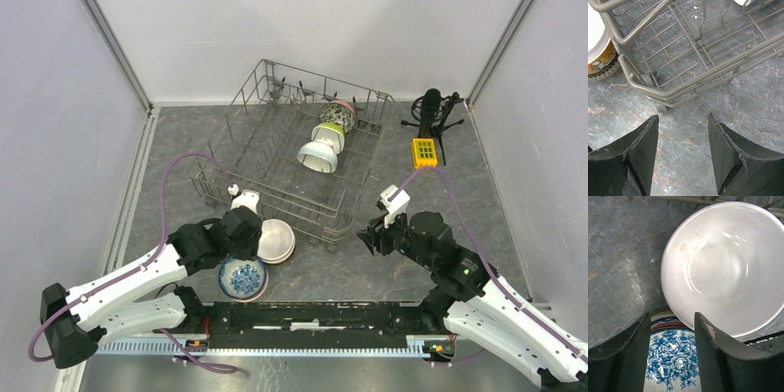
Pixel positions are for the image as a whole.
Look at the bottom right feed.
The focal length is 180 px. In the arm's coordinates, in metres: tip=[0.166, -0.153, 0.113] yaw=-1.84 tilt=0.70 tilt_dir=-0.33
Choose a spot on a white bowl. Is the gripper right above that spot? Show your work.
White bowl: pixel (729, 265)
Where the gripper would land: (671, 316)
Offset right in the picture ~ 0.061 m
Offset up in the picture ~ 0.042 m
Picture right, in the arm's axes = (cos(yaw), sin(yaw)) = (cos(-1.84), sin(-1.84)) = (-0.266, -0.964)
Picture up, in the arm's axes = (-sin(yaw), cos(yaw)) = (0.964, -0.266)
Move = offset right * picture right + offset up * picture up = 0.061 * (-0.266, -0.964) + 0.042 * (0.964, -0.266) = (0.024, -0.070) m
New position = tip + move = (0.166, -0.153) + (0.024, -0.070) = (0.190, -0.223) m
Length of the move = sqrt(0.024**2 + (-0.070)**2) = 0.074 m
Lined up (within 0.02 m)? 0.074 >= 0.02, so no
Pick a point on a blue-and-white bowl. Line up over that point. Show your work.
Blue-and-white bowl: pixel (673, 359)
Where the gripper would land: (671, 316)
Offset right in the picture ~ 0.004 m
Offset up in the picture ~ -0.075 m
Picture right, in the arm's axes = (cos(yaw), sin(yaw)) = (cos(-1.84), sin(-1.84)) = (-0.266, -0.964)
Picture up, in the arm's axes = (-sin(yaw), cos(yaw)) = (0.964, -0.266)
Move = offset right * picture right + offset up * picture up = 0.004 * (-0.266, -0.964) + (-0.075) * (0.964, -0.266) = (-0.073, 0.016) m
New position = tip + move = (0.166, -0.153) + (-0.073, 0.016) = (0.093, -0.137) m
Length of the move = sqrt((-0.073)**2 + 0.016**2) = 0.075 m
Lined up to begin with (within 0.02 m)? 0.075 >= 0.02, so no
